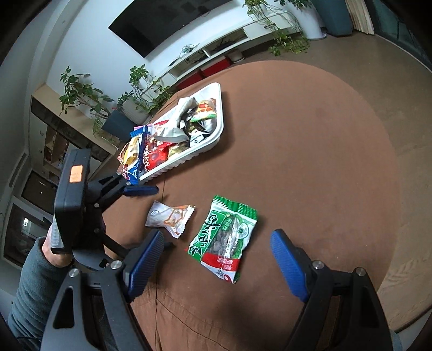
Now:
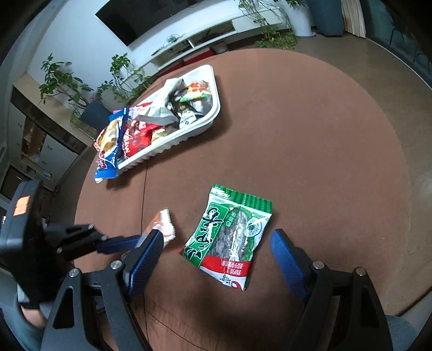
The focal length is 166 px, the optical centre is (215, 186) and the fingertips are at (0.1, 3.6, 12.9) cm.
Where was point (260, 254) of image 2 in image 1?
[249, 253]
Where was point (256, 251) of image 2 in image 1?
[245, 250]
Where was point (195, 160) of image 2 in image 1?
[203, 173]
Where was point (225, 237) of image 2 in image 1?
[222, 238]
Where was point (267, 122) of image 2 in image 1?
[265, 137]
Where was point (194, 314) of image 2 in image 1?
[195, 303]
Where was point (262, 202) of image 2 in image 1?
[250, 210]
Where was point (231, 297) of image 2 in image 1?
[224, 289]
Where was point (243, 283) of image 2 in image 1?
[233, 277]
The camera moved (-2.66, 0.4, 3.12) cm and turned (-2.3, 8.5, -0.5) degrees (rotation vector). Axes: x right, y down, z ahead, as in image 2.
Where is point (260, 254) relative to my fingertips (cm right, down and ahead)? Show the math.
In image 1: (249, 253)
Lens distortion: small
Corrected for the turn = (249, 253) rotated by (2.3, -8.5, 0.5) degrees = (223, 244)
Shift in x = 223 − 260 = -37 px
Pixels from centre = 223 − 215 = 8 px
Depth = (focal length × move right − pixels from centre × move ahead) ÷ shift = (166 × (-2.66) − 8 × 3.12) ÷ (-37) = (-441.56 − 24.96) ÷ (-37) = -466.52 ÷ (-37) = 12.6 cm
Right of the camera ≈ 3.8 cm
Down from the camera ≈ 5.6 cm
Offset = (right, down, depth) − fingertips = (3.8, 5.6, 12.6) − (0.1, 3.6, 12.9) = (3.7, 2.0, -0.3) cm
Between the fingers? no
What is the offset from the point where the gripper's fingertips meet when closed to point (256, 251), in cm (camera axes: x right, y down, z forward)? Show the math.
In image 1: (245, 250)
Lens distortion: small
Corrected for the turn = (245, 250) rotated by (2.3, -8.5, 0.5) degrees = (219, 242)
Shift in x = 219 − 256 = -37 px
Pixels from centre = 219 − 215 = 4 px
Depth = (focal length × move right − pixels from centre × move ahead) ÷ shift = (166 × (-2.66) − 4 × 3.12) ÷ (-37) = (-441.56 − 12.48) ÷ (-37) = -454.04 ÷ (-37) = 12.3 cm
Right of the camera ≈ 3.3 cm
Down from the camera ≈ 5.2 cm
Offset = (right, down, depth) − fingertips = (3.3, 5.2, 12.3) − (0.1, 3.6, 12.9) = (3.2, 1.6, -0.6) cm
Between the fingers? maybe
